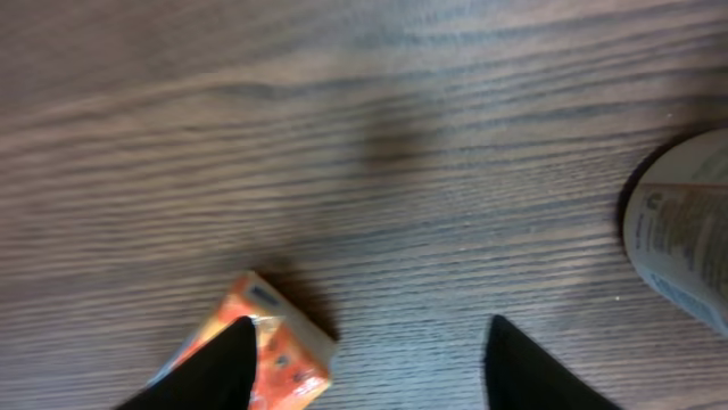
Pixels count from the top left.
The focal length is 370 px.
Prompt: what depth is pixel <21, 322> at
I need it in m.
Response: 0.176 metres

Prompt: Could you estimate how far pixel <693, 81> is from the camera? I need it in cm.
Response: 13.0 centimetres

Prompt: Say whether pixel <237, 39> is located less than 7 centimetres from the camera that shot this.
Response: no

